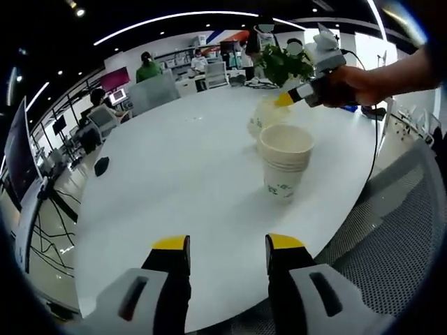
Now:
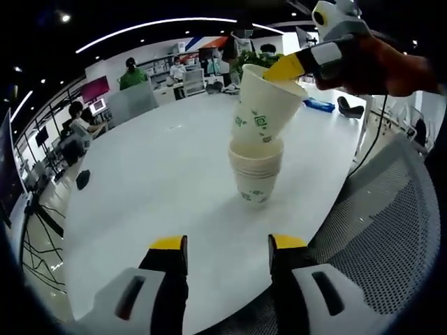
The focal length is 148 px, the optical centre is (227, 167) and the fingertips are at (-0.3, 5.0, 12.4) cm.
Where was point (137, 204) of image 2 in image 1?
[155, 195]
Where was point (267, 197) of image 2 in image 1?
[293, 192]
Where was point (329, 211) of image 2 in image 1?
[349, 210]
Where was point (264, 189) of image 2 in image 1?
[291, 184]
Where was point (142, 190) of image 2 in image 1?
[161, 181]
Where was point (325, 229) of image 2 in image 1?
[343, 228]
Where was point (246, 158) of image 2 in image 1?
[278, 150]
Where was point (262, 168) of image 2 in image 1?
[291, 161]
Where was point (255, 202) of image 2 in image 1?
[281, 196]
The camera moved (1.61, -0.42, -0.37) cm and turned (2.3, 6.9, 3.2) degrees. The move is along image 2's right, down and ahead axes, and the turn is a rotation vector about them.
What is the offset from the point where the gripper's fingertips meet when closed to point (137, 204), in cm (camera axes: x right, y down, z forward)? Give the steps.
Match in image 1: (155, 195)
Lens distortion: too large to triangulate
Depth by eye ≈ 26.8 cm
Right of the camera ≈ -19.4 cm
Down from the camera ≈ 8.0 cm
From the fingertips = (right, down, depth) − fingertips = (-19.4, 8.0, 26.8) − (-0.3, 5.0, 12.4) = (-19.1, 3.0, 14.4) cm
Would closing now pinch that exact spot? no
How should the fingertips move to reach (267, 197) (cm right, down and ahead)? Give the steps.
Match in image 1: (293, 192)
Lens distortion: small
Without the rotation = (293, 192) rotated by (-2.3, -6.9, -3.2) degrees = (274, 194)
Shift in x = 274 − 267 = 7 px, too small to triangulate
Depth by eye ≈ 22.7 cm
Right of the camera ≈ 6.4 cm
Down from the camera ≈ 4.8 cm
From the fingertips = (right, down, depth) − fingertips = (6.4, 4.8, 22.7) − (-0.3, 5.0, 12.4) = (6.7, -0.2, 10.3) cm
Would closing now pinch that exact spot? no
